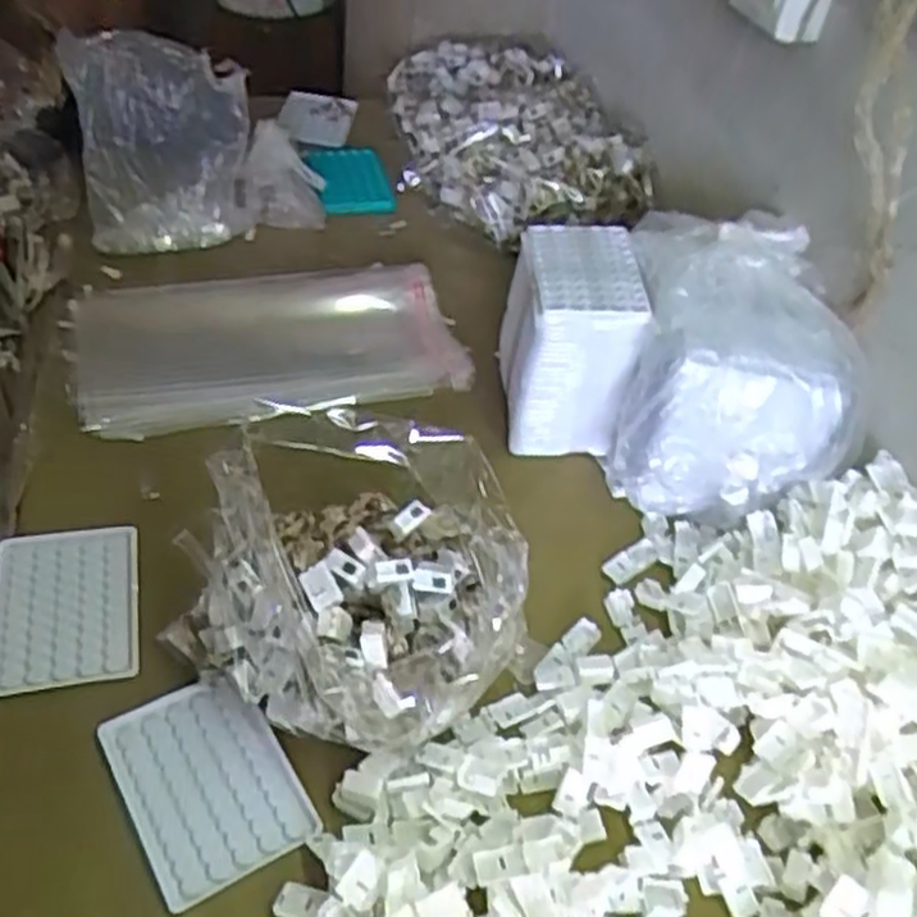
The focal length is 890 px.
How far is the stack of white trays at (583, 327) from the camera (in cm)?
76.6
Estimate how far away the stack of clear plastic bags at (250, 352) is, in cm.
81.9
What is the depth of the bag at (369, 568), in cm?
57.6
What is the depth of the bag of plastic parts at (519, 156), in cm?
106.6
